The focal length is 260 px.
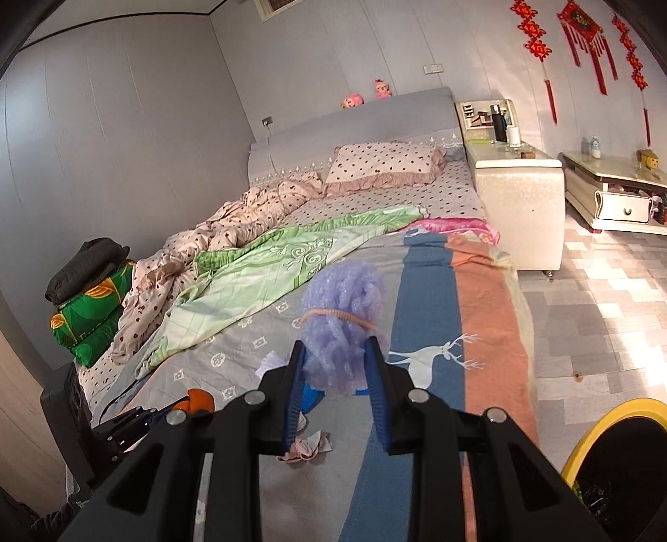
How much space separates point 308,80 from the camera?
6.529ft

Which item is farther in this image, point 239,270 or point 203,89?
point 203,89

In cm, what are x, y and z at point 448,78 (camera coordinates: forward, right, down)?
(154.4, 91.9, -157.2)

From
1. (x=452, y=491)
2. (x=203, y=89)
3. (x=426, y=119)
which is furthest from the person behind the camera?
(x=203, y=89)

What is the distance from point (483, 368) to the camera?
330 mm

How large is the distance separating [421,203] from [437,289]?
0.73m

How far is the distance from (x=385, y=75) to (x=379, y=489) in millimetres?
2471

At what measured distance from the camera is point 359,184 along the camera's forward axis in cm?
162.2

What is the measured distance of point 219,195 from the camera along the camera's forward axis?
7.155 ft

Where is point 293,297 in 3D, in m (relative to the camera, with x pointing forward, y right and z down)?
(0.722, -0.110, 0.073)

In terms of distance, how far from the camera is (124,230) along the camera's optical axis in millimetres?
1400

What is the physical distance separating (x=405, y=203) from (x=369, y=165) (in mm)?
538

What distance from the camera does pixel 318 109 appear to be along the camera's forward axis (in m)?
2.14

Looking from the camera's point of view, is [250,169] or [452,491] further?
[250,169]

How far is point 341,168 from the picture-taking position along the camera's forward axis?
5.591ft

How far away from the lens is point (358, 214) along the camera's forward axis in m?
1.30

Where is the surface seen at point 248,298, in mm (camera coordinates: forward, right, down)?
(775, -261, 84)

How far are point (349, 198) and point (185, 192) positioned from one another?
4.479ft

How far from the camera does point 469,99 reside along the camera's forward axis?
1.58 m

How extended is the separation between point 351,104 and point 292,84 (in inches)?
26.50

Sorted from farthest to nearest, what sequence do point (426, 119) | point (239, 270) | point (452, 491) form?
point (426, 119)
point (239, 270)
point (452, 491)

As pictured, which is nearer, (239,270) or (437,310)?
(437,310)

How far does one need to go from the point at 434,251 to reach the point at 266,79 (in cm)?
258.7
